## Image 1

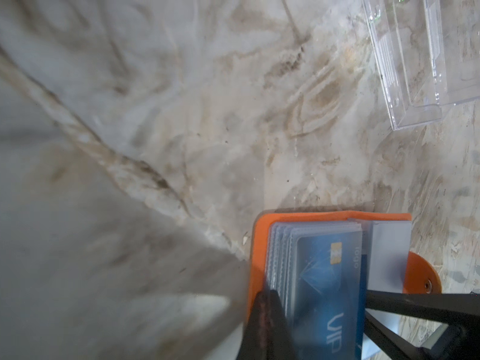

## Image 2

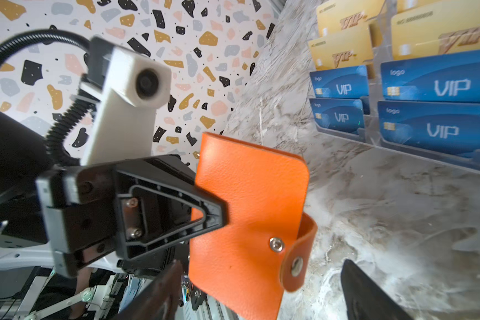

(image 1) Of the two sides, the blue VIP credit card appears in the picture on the right.
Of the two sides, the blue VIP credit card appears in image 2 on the right.
